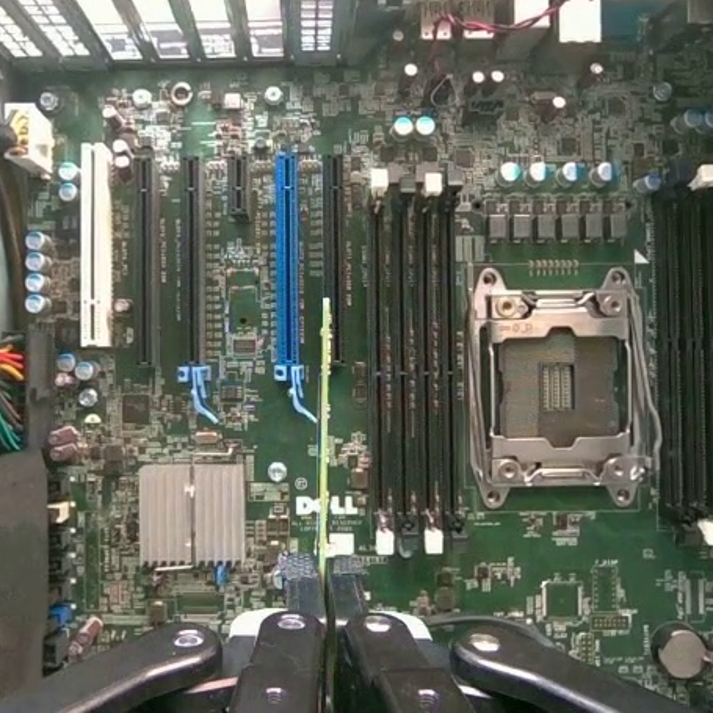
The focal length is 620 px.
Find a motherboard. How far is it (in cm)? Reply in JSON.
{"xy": [575, 589], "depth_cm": 26.6}
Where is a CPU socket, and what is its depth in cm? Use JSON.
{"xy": [558, 386], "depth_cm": 26.5}
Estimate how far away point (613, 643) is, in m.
0.265
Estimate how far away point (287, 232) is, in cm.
26.7
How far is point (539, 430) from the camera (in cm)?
26.4
